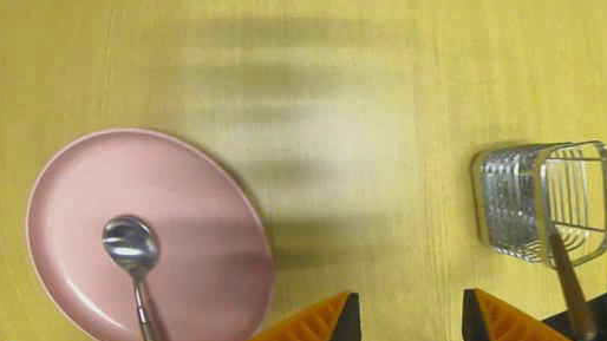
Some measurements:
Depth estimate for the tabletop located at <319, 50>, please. That's 30 cm.
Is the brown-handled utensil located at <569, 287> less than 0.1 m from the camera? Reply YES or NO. NO
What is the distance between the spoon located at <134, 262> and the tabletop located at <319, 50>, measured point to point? I'd say 24 cm.
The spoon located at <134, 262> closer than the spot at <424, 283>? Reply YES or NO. YES
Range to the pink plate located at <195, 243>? About 29 cm.
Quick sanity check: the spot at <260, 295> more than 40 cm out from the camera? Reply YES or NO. NO
